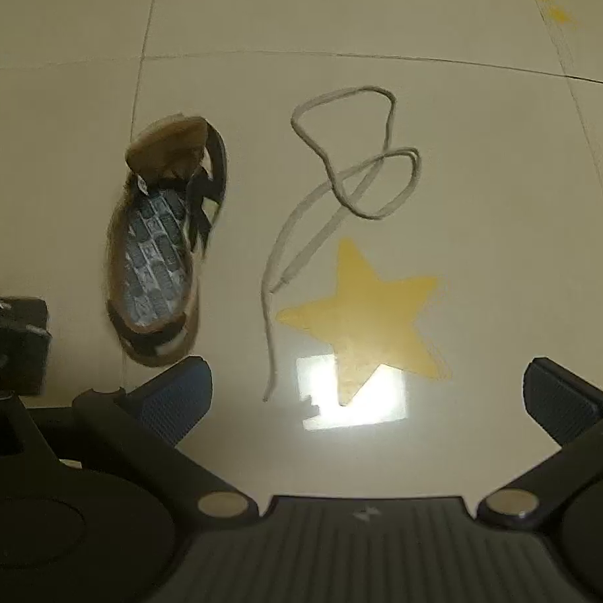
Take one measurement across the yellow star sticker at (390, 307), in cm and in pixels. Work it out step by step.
Physical size ~ 13.6 cm
Opposite edges: (333, 350), (432, 277)
Size in pixels = sqrt((432 - 333)**2 + (350 - 277)**2) = 123 px
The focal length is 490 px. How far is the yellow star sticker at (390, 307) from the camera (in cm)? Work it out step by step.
Depth = focal length * physical size / size in pixels = 490 * 13.6 / 123 = 54.2 cm
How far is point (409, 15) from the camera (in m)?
0.666
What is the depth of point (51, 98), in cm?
50.2
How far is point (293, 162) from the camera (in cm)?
54.8
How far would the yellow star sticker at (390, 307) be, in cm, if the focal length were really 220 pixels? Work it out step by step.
Depth = focal length * physical size / size in pixels = 220 * 13.6 / 123 = 24.3 cm
